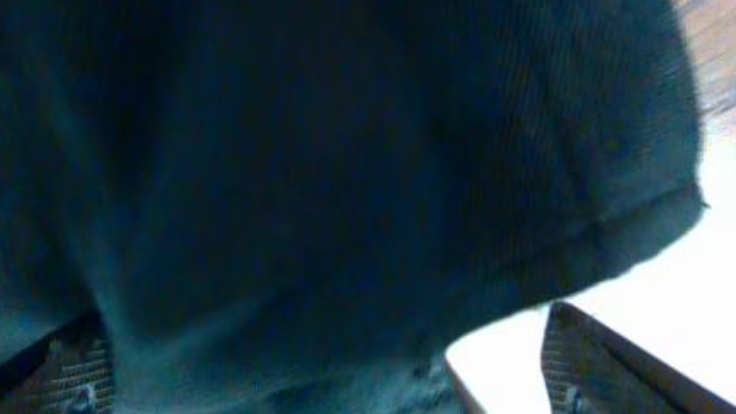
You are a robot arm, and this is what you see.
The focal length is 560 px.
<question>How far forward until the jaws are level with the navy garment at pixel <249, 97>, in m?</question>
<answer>0.005 meters</answer>
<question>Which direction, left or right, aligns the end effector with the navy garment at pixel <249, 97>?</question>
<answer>left</answer>
